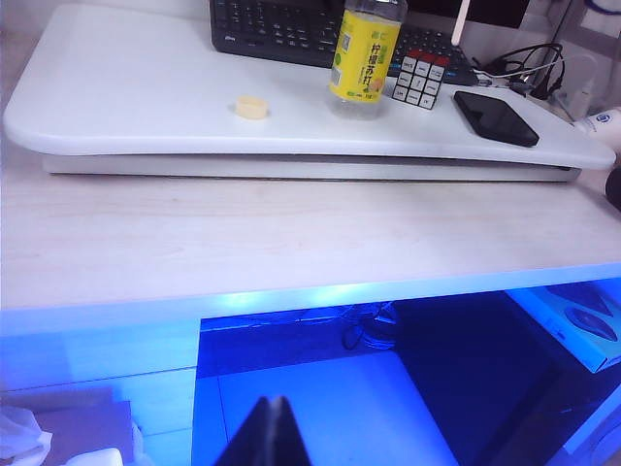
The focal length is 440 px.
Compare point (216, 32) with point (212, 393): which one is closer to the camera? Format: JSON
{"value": "point (216, 32)"}
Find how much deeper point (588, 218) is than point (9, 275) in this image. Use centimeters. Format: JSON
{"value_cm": 26.6}
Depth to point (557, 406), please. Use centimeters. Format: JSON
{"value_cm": 87.0}
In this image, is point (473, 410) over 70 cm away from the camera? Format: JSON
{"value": true}
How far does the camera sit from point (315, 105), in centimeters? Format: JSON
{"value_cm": 54.2}
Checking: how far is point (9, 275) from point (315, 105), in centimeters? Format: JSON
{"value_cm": 36.7}
